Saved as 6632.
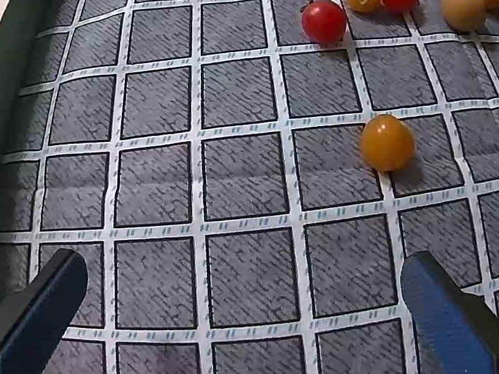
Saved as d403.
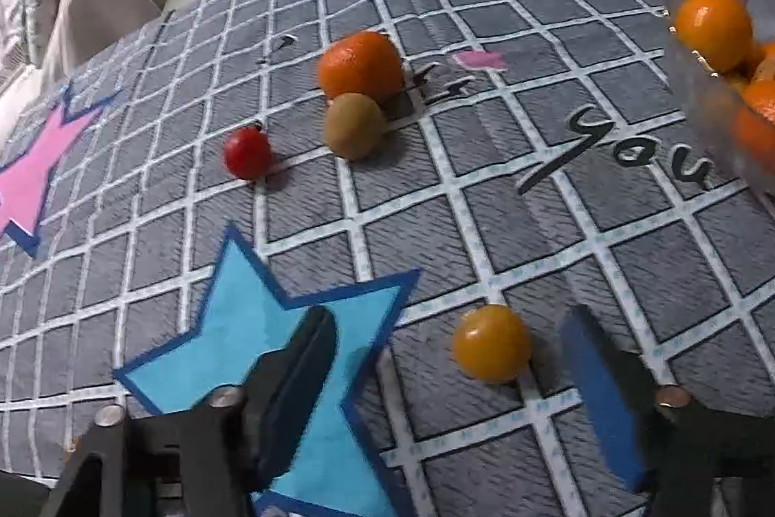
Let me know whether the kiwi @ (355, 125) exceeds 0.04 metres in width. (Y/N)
N.
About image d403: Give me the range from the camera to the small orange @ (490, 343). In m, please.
0.107
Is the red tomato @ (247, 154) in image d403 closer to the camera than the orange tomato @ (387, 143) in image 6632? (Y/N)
N.
